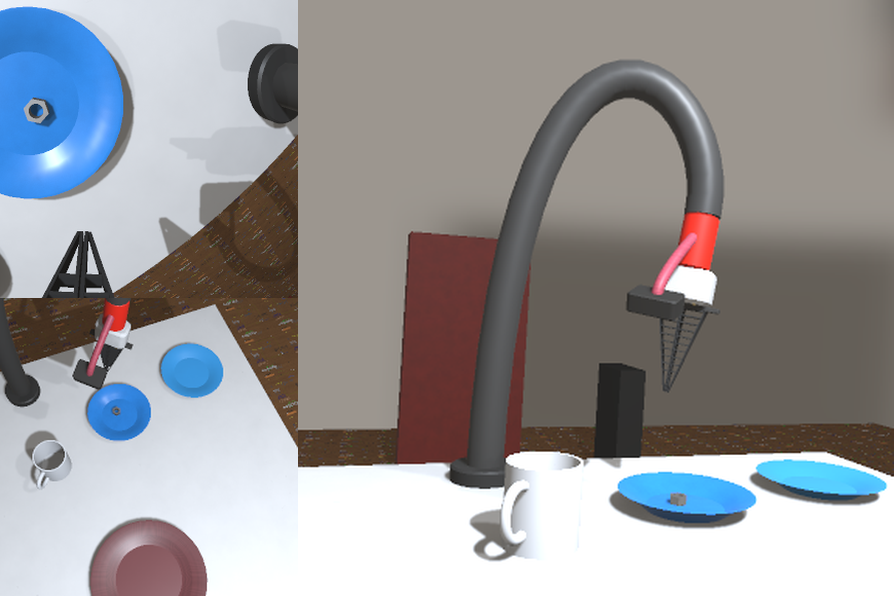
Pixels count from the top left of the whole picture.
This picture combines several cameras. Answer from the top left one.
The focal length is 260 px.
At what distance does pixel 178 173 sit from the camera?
0.280 meters

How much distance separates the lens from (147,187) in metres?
0.275

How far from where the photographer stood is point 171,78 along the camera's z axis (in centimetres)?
24.3

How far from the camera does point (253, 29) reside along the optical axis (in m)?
0.250

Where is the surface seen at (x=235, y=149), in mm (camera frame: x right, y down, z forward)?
(100, 1, 292)

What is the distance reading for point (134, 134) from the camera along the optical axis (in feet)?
0.822

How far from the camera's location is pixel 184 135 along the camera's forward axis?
0.874 feet

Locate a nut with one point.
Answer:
(31, 115)

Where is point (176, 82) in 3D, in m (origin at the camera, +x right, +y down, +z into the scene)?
(0.027, -0.063, 0.246)

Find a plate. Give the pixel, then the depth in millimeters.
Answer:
(2, 89), 198 millimeters

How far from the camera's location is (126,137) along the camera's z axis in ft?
0.819

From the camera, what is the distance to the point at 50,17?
0.581 ft
